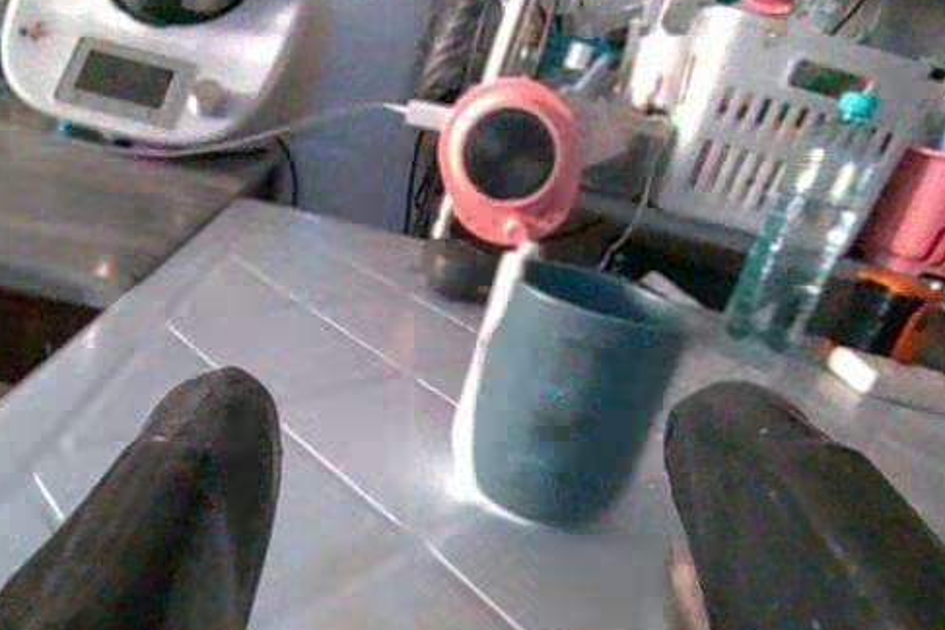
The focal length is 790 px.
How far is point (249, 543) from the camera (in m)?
0.09
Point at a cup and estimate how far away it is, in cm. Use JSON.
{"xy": [564, 391], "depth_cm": 27.8}
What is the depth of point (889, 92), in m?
0.72
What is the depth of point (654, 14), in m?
0.87
